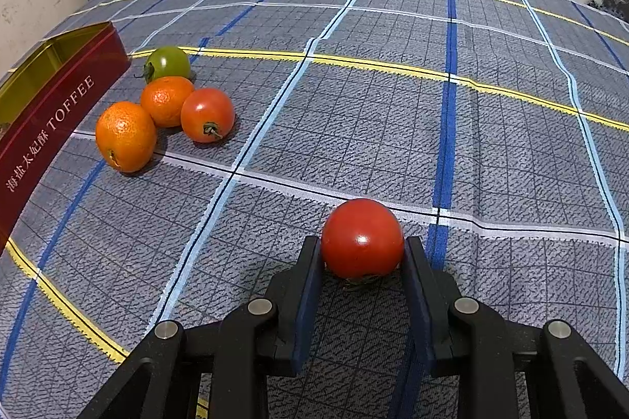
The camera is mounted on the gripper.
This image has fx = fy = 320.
The red tomato at 361,238 or the green tomato at 167,59: which one is farther away from the camera? Answer in a sentence. Ranking the red tomato at 361,238 and the green tomato at 167,59 by depth, the farther comes out as the green tomato.
Grasp planning: width of the red tomato at 361,238? Answer in a sentence. The red tomato at 361,238 measures 2.8 centimeters across.
